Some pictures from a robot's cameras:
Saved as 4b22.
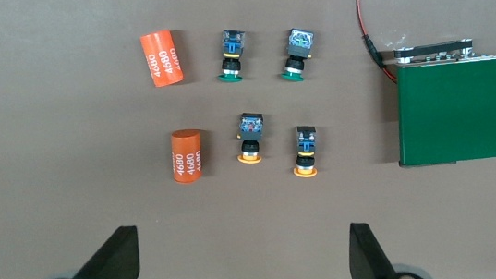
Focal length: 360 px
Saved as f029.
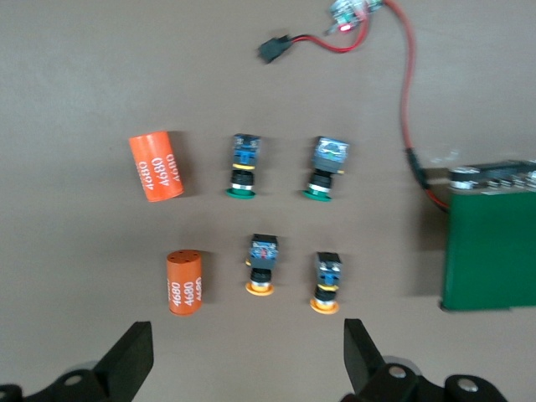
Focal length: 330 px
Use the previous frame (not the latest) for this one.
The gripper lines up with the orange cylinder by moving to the left.
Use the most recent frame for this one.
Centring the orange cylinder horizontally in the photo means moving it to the right.
